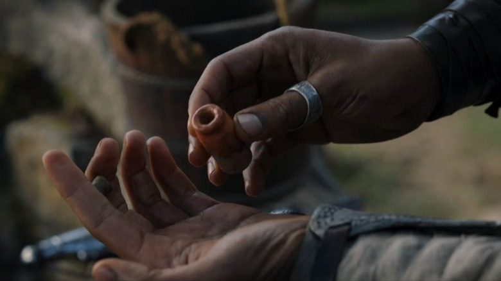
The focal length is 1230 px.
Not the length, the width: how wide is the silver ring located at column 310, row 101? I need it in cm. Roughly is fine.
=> 2 centimeters
